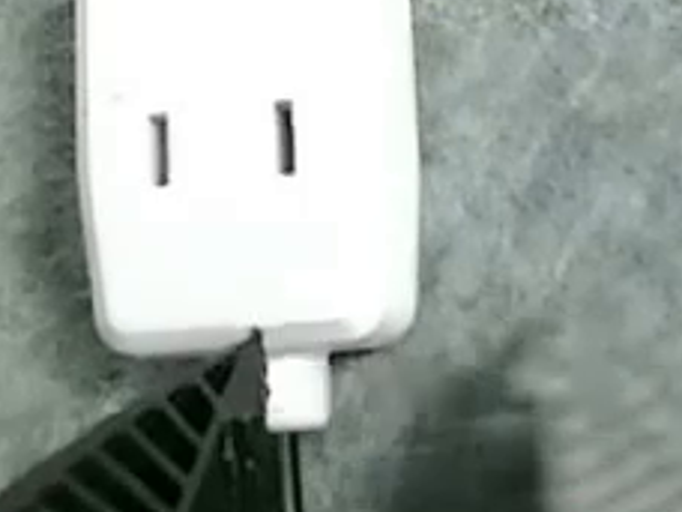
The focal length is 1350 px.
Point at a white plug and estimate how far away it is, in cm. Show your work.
Position in the image: (249, 106)
Endpoints: (79, 122), (414, 122)
Apparent size = 414 − 79 = 335 px
True size ≈ 3.1 cm
Distance = focal length × true size / apparent size = 1350 × 3.1 / 335 = 12.5 cm
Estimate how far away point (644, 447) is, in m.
0.11
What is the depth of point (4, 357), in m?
0.14
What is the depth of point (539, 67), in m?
0.14
